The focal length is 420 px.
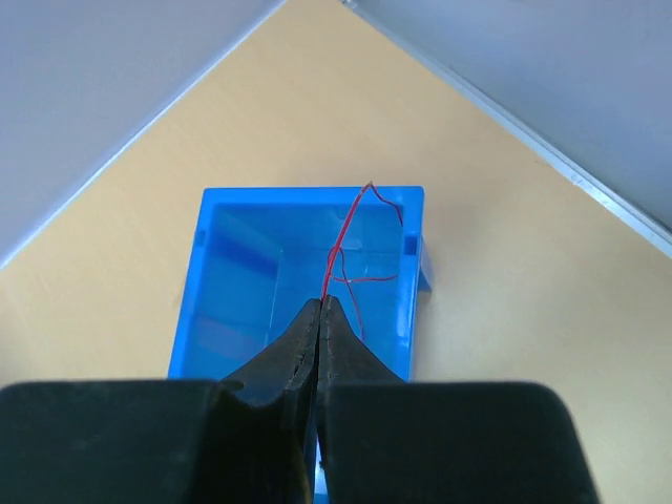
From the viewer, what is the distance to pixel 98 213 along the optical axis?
1.508ft

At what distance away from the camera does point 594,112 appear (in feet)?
0.97

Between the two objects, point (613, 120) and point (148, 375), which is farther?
point (148, 375)

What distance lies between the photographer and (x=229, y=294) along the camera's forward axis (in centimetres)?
30.0

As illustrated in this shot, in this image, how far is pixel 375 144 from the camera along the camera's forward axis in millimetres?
384

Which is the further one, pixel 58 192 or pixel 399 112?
pixel 58 192

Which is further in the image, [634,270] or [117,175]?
[117,175]

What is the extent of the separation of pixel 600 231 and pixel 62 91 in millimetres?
491

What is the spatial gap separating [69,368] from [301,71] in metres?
0.39

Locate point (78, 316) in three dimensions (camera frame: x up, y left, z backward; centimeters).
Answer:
(-6.4, 27.1, -42.9)

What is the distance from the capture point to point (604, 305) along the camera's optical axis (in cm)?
29.6

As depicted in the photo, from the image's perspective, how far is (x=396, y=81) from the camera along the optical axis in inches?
15.60

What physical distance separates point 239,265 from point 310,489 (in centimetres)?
24.7

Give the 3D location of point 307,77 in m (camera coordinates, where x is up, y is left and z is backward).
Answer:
(0.184, 0.032, -0.428)

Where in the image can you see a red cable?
(337,252)

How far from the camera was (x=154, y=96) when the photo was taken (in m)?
0.46

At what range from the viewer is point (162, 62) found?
0.43 m

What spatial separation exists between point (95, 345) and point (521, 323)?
0.40m
